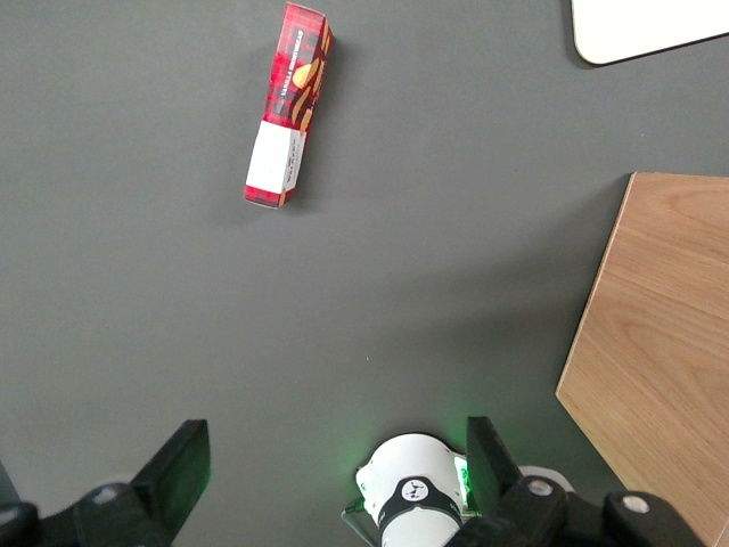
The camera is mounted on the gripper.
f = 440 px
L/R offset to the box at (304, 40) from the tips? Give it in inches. 2.0 in left.
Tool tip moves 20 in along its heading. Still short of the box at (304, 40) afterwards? No.
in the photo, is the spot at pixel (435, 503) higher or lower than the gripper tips Lower.
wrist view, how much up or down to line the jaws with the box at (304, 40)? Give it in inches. 9.8 in up.
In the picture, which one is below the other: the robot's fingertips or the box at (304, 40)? The robot's fingertips.
